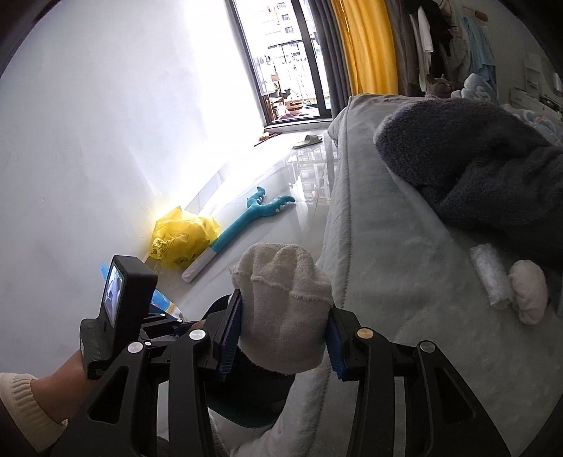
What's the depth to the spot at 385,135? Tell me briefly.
Seen from the camera, the spot at 385,135 lies at a depth of 247 mm.
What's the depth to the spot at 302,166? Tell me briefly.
Seen from the camera, the spot at 302,166 lies at a depth of 1352 mm.
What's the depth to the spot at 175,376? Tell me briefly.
Seen from the camera, the spot at 175,376 lies at a depth of 52 mm.
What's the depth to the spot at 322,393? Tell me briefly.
Seen from the camera, the spot at 322,393 lies at a depth of 133 mm.
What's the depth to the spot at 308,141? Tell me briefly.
Seen from the camera, the spot at 308,141 lies at a depth of 1585 mm.
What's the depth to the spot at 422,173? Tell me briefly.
Seen from the camera, the spot at 422,173 lies at a depth of 225 mm.
